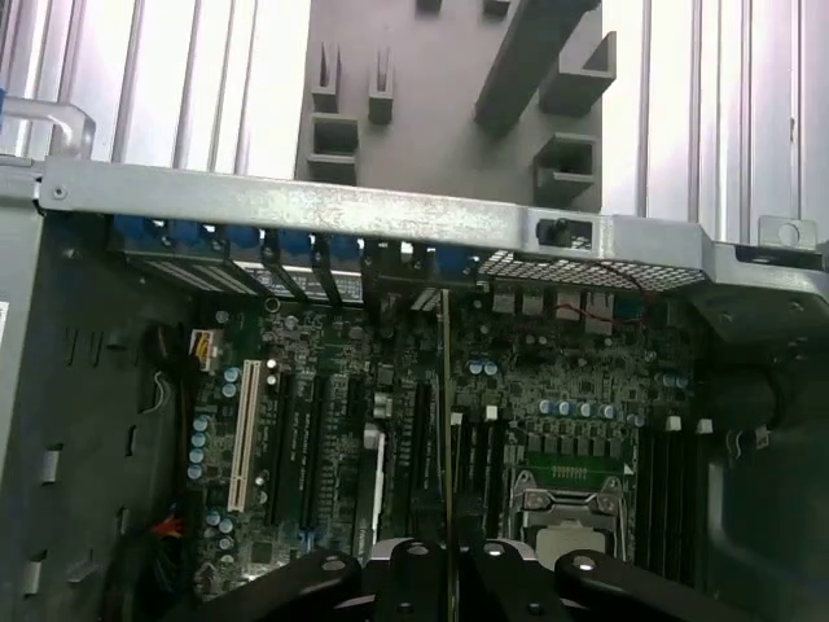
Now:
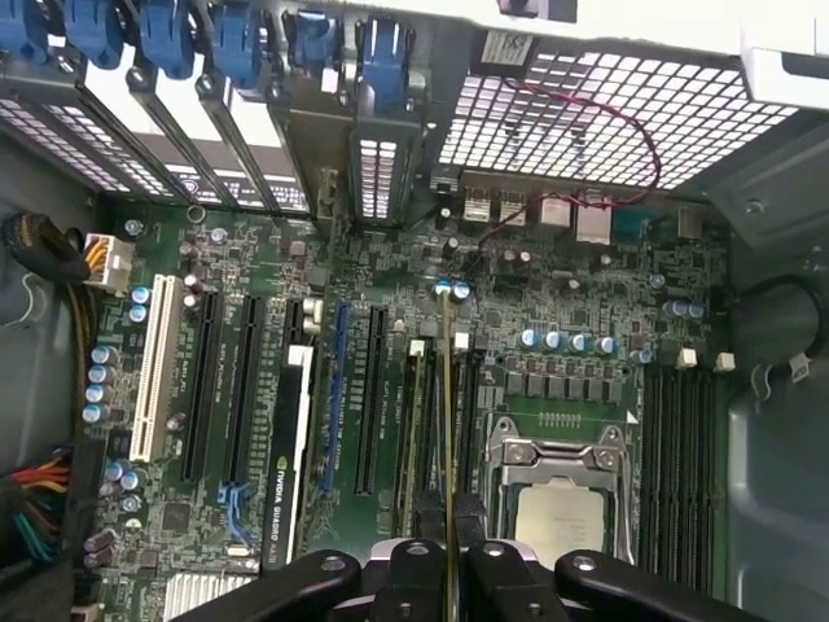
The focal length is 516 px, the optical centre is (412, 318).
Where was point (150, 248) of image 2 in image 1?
[236, 332]
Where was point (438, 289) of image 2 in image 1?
[472, 369]
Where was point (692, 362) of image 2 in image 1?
[677, 427]
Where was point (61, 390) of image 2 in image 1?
[169, 453]
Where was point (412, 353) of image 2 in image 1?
[452, 423]
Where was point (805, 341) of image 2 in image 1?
[766, 414]
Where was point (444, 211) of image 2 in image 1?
[476, 303]
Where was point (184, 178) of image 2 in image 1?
[273, 288]
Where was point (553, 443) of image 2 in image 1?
[564, 492]
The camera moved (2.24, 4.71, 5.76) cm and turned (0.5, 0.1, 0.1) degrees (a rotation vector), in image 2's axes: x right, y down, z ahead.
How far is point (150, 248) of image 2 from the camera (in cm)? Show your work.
Match in image 1: (236, 332)
Lens distortion: small
With the camera's turn undone = (236, 332) rotated by (-0.5, -0.1, -0.1) degrees = (235, 337)
Parallax in y = 337 − 248 = 89 px
Pixels from centre = 337 − 318 = 19 px
Depth = (focal length × move down − pixels from centre × move ahead) ÷ parallax = (516 × 4.71 − 19 × 5.76) ÷ 89 = (2430.36 − 109.44) ÷ 89 = 2320.92 ÷ 89 = 26.1 cm
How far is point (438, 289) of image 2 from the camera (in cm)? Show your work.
Match in image 1: (472, 369)
Lens distortion: small
With the camera's turn undone = (472, 369) rotated by (-0.5, -0.1, -0.1) degrees = (471, 373)
Parallax in y = 373 − 289 = 84 px
Pixels from centre = 373 − 318 = 55 px
Depth = (focal length × move down − pixels from centre × move ahead) ÷ parallax = (516 × 4.71 − 55 × 5.76) ÷ 84 = (2430.36 − 316.8) ÷ 84 = 2113.56 ÷ 84 = 25.2 cm
